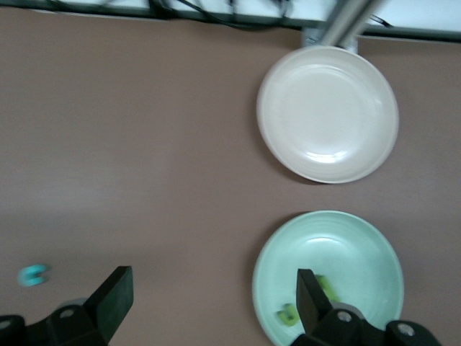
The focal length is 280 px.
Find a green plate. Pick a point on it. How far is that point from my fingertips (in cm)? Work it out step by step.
Where the fingertips would meet: pixel (215, 281), depth ~ 16.4 cm
Green plate: pixel (335, 244), depth ~ 38.0 cm
Ahead = object depth - fingertip depth = 38.0 - 16.4 = 21.6 cm
Right of the fingertips ~ 15.0 cm
Down from the fingertips ~ 3.1 cm
Straight-line distance = sqrt(ahead**2 + right**2 + down**2) = sqrt(21.6**2 + 15.0**2 + 3.1**2) = 26.5 cm
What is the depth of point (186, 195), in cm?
37.8
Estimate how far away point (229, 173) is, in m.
0.386
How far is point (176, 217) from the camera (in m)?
0.374
